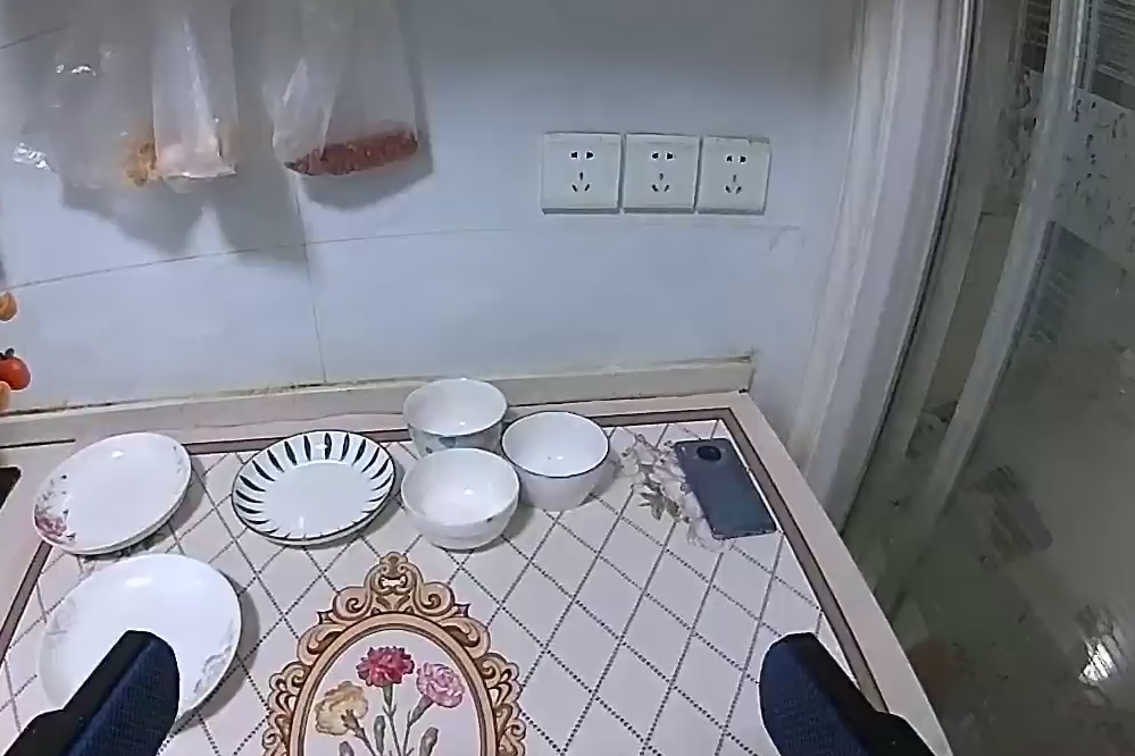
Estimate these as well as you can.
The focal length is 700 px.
Left or right: which way does the white bowl at (458, 492) travel to reach the phone in this shot?
right
Is the white bowl at (458, 492) less than 7 in wide?
yes
